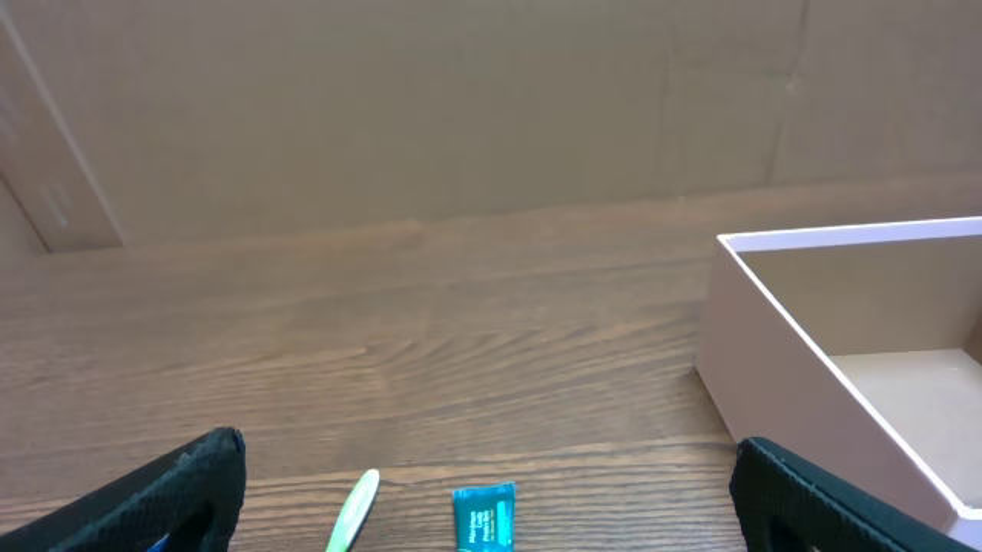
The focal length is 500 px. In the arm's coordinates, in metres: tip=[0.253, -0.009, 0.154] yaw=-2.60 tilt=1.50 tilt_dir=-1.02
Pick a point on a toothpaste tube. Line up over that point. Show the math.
Toothpaste tube: pixel (482, 503)
Spot straight below the gripper: below the picture
Gap right in the picture: about -0.015 m
Gap up in the picture: about 0.100 m
Picture right, in the arm's axes = (cos(yaw), sin(yaw)) = (cos(-2.60), sin(-2.60)) = (-0.857, -0.516)
Picture up, in the arm's axes = (-sin(yaw), cos(yaw)) = (0.516, -0.857)
Move = gap right * picture right + gap up * picture up = -0.015 * (-0.857, -0.516) + 0.100 * (0.516, -0.857) = (0.064, -0.078) m
Goal = tip + move = (0.253, -0.009) + (0.064, -0.078) = (0.317, -0.087) m
Length of the move = sqrt(0.064^2 + (-0.078)^2) = 0.101 m
Lined up to begin with (within 0.02 m)? 0.101 >= 0.02, so no
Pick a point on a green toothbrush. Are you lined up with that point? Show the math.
Green toothbrush: pixel (359, 500)
Spot straight below the gripper: below the picture
Gap right in the picture: about -0.083 m
Gap up in the picture: about 0.107 m
Picture right, in the arm's axes = (cos(yaw), sin(yaw)) = (cos(-2.60), sin(-2.60)) = (-0.857, -0.516)
Picture up, in the arm's axes = (-sin(yaw), cos(yaw)) = (0.516, -0.857)
Move = gap right * picture right + gap up * picture up = -0.083 * (-0.857, -0.516) + 0.107 * (0.516, -0.857) = (0.126, -0.049) m
Goal = tip + move = (0.253, -0.009) + (0.126, -0.049) = (0.379, -0.058) m
Length of the move = sqrt(0.126^2 + (-0.049)^2) = 0.135 m
Lined up (within 0.02 m)? 0.135 >= 0.02, so no
